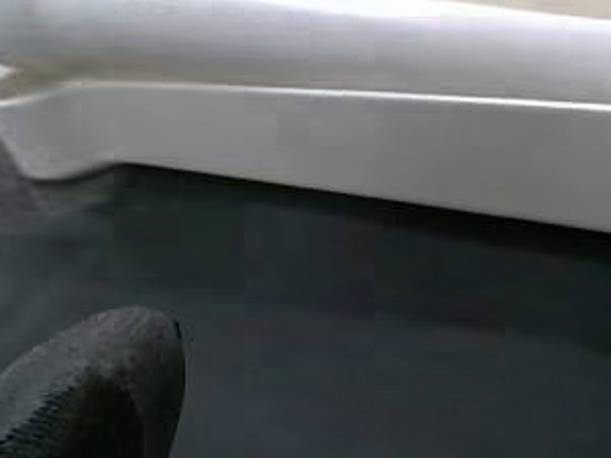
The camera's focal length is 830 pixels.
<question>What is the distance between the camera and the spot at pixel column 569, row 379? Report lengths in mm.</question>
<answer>180 mm</answer>
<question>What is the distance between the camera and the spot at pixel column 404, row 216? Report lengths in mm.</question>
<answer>244 mm</answer>
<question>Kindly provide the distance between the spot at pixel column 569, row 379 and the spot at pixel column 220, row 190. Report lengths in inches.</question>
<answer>5.6 in</answer>
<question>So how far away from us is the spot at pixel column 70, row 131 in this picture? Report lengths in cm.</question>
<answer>28.9 cm</answer>
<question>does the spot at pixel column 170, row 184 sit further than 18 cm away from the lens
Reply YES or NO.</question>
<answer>YES</answer>
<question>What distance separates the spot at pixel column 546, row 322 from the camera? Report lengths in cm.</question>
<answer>19.7 cm</answer>
